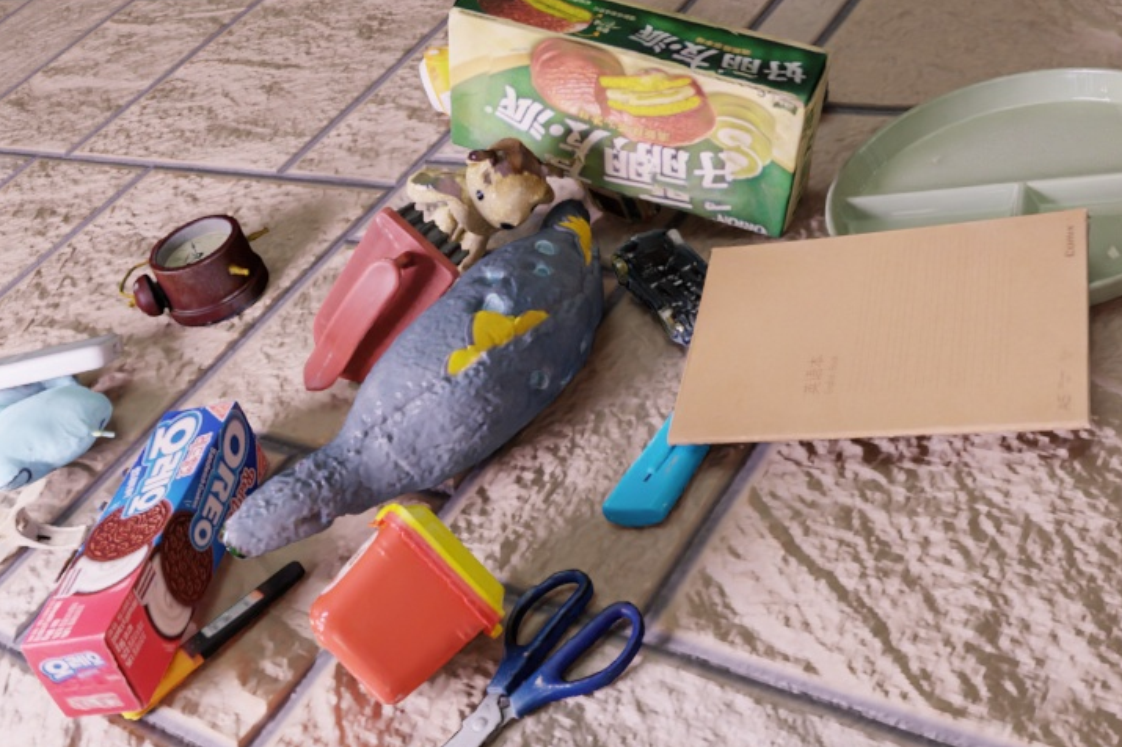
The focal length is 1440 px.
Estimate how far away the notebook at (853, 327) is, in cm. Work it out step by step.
Edges: (692, 335), (1087, 319)
Actual size across the view: about 21.1 cm
Size in the image = sqrt((1087 - 692)^2 + (335 - 319)^2) = 395 px
Depth = focal length * actual size / size in the image = 1440 * 21.1 / 395 = 76.9 cm
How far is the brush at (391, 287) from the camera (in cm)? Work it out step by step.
Edges: (443, 235), (303, 385)
Actual size across the view: about 13.1 cm
Size in the image = sqrt((443 - 303)^2 + (385 - 235)^2) = 205 px
Depth = focal length * actual size / size in the image = 1440 * 13.1 / 205 = 92.0 cm
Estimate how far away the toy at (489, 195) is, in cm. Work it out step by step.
Edges: (432, 225), (530, 151)
Actual size across the view: about 8.2 cm
Size in the image = sqrt((530 - 432)^2 + (225 - 151)^2) = 123 px
Depth = focal length * actual size / size in the image = 1440 * 8.2 / 123 = 96.0 cm
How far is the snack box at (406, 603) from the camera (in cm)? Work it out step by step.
Edges: (340, 664), (463, 543)
Actual size across the view: about 8.5 cm
Size in the image = sqrt((463 - 340)^2 + (664 - 543)^2) = 173 px
Depth = focal length * actual size / size in the image = 1440 * 8.5 / 173 = 70.8 cm
